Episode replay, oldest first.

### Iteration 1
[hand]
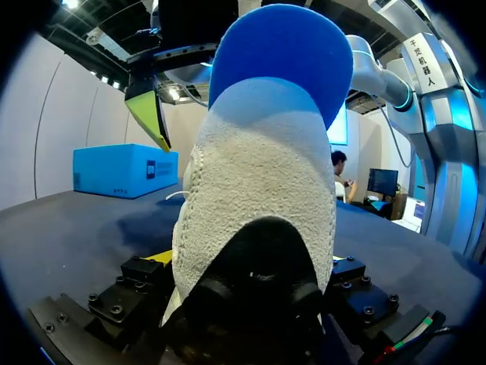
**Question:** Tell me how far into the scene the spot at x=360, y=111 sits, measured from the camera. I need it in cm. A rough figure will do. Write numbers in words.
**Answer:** three hundred twenty-six centimetres


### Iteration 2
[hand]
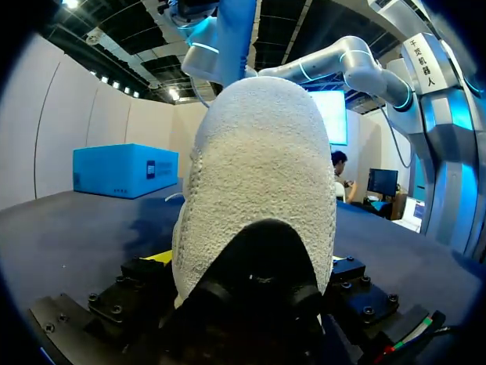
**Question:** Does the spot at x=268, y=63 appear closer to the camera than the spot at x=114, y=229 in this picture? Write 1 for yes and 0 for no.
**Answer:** 0


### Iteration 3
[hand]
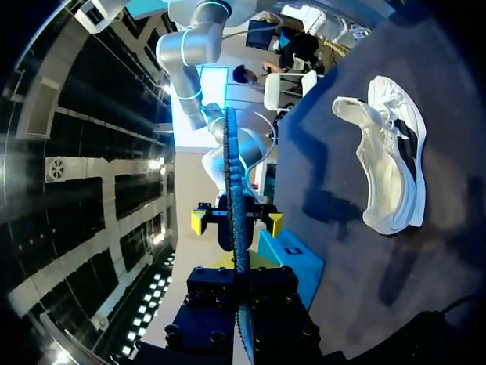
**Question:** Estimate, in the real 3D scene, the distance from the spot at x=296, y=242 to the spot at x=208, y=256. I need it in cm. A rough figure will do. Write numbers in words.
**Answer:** two hundred twenty-nine centimetres

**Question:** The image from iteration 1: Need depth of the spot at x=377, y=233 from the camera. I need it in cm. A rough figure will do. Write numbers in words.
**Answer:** twenty-two centimetres

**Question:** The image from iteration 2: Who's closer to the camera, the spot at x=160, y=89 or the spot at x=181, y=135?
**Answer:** the spot at x=181, y=135

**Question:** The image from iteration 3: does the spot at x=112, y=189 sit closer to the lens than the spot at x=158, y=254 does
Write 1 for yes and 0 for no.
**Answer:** 1

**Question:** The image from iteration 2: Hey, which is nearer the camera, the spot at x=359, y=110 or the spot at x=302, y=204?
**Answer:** the spot at x=302, y=204

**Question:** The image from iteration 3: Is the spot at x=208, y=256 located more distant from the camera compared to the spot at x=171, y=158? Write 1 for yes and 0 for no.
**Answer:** 0

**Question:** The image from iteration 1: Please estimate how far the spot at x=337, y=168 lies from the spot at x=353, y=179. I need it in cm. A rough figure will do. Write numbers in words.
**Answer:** seventy-three centimetres

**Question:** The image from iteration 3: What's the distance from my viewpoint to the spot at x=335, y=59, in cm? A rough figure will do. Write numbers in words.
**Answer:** one hundred thirty-one centimetres

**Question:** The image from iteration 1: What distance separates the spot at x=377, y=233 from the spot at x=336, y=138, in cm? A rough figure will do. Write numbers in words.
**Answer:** one hundred sixty-one centimetres

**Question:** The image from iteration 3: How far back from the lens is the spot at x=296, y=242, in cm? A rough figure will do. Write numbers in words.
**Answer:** fifty-nine centimetres

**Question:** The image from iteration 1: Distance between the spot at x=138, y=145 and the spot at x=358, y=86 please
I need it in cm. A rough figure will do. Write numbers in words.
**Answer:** sixty-four centimetres

